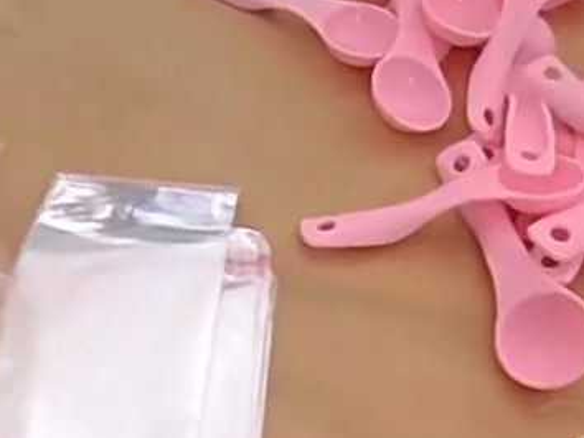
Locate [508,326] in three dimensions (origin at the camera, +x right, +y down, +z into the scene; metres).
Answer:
(0.079, 0.039, 0.368)

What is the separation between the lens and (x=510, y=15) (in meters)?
0.448

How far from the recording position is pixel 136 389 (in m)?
0.343

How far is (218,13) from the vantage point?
1.546 ft

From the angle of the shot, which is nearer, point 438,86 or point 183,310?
point 183,310

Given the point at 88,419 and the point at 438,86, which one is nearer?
the point at 88,419

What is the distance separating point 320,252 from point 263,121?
7.7 centimetres

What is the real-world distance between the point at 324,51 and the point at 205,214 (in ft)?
0.380

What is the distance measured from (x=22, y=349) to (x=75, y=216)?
5.4cm

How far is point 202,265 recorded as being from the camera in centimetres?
36.7

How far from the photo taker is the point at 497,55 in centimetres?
44.1

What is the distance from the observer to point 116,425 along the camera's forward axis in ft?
1.100

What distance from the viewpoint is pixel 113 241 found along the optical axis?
0.370 meters

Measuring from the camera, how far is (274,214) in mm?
405

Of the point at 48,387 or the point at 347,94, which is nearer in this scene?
the point at 48,387

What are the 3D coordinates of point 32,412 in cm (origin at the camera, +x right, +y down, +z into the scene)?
(-8.5, 6.4, 33.5)

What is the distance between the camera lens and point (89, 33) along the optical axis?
46.2 centimetres

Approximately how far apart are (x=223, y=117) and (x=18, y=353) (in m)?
0.144

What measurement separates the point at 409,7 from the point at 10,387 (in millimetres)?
240

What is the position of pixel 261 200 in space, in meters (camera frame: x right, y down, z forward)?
(-0.012, -0.008, 0.412)

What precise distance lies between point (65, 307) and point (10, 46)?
148mm
